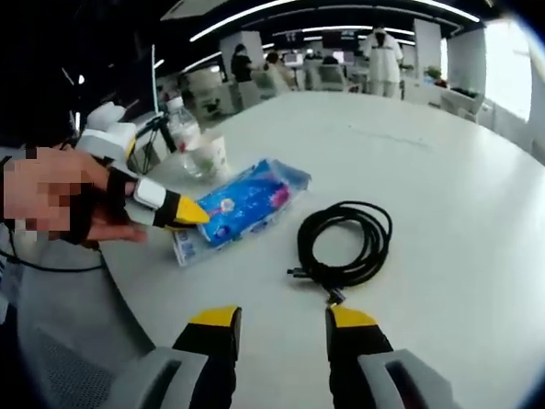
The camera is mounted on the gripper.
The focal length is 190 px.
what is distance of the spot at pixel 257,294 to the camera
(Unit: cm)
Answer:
The estimated depth of the spot at pixel 257,294 from the camera is 18.5 centimeters.
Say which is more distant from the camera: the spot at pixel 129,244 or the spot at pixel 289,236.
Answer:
For the spot at pixel 129,244 versus the spot at pixel 289,236, the deeper object is the spot at pixel 129,244.
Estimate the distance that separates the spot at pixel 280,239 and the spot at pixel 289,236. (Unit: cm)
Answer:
A straight line from the spot at pixel 280,239 to the spot at pixel 289,236 would be 1.1 centimeters long.
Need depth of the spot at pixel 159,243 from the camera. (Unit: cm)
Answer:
The camera's distance to the spot at pixel 159,243 comes out to 27.3 centimeters.
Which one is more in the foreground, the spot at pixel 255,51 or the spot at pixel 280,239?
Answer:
Between the spot at pixel 255,51 and the spot at pixel 280,239, the one more in the foreground is the spot at pixel 280,239.
